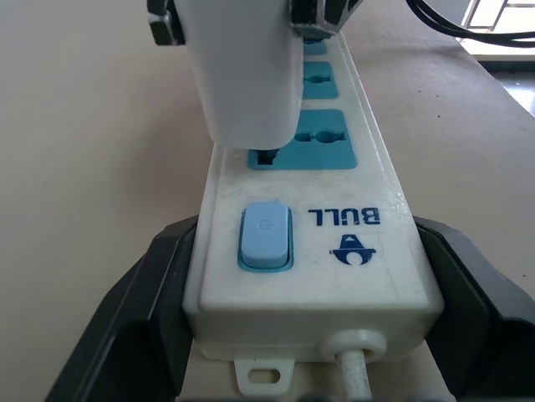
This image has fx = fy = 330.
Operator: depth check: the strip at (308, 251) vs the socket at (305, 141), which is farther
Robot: the socket
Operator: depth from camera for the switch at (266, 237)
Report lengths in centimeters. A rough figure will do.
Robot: about 8 cm
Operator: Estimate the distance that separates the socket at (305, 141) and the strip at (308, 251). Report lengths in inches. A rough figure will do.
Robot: about 2 in
